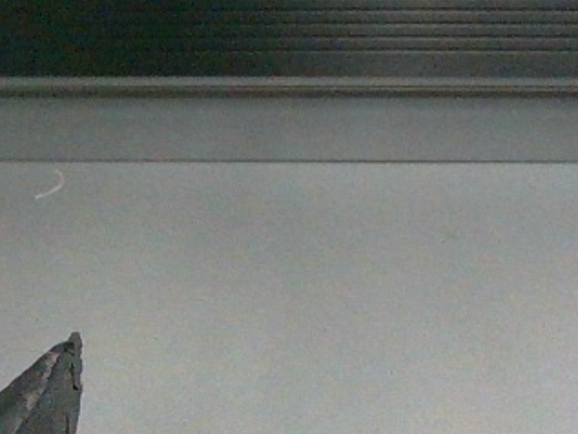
Tell me the distance from the viewpoint to the spot at pixel (139,15). I'd estimate 116.8 cm.
Give me the depth of the spot at pixel (566,37). Approximately 115.0 cm.
i need the depth for the spot at pixel (261,61) Maybe 119.8 cm.
How far from the camera would you say the spot at pixel (443,44) is? It's roughly 116.7 cm from the lens.
Find the distance between the spot at pixel (261,61) and the spot at pixel (139,15). Estimated: 20.7 cm.
Find the depth of the spot at pixel (112,50). It's 120.3 cm away.
